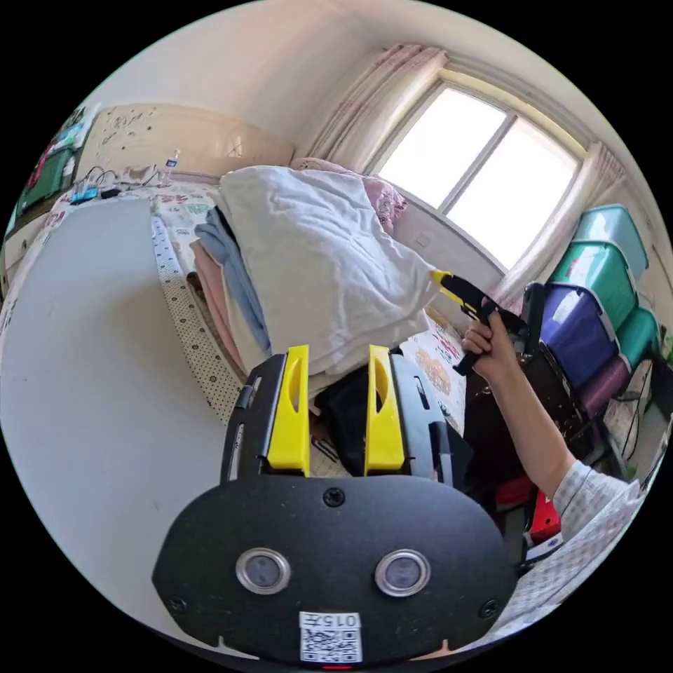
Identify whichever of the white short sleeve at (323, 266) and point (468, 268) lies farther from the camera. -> Point (468, 268).
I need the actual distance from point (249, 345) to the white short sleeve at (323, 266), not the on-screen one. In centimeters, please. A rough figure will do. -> 17 centimeters.
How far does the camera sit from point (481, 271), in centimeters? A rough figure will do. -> 118 centimeters.
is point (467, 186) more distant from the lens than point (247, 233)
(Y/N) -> Y.
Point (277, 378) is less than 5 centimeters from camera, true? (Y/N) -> N.
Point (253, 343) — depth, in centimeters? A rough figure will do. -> 30 centimeters.
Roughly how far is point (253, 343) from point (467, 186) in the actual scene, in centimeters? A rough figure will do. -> 198 centimeters.
